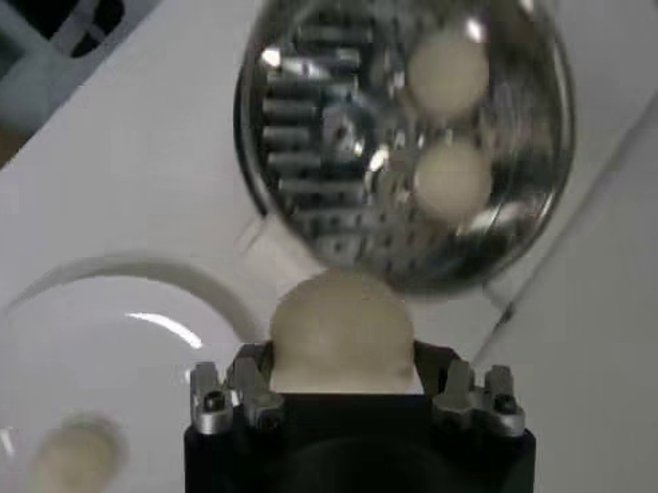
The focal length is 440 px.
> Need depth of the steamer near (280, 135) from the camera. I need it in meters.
0.391 m.
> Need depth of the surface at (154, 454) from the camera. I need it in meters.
0.510 m.
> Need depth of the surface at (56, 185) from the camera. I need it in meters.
0.474 m.
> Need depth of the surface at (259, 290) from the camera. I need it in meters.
0.537 m.
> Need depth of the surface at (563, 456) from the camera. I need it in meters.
0.425 m.
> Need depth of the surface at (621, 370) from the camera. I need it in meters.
0.445 m.
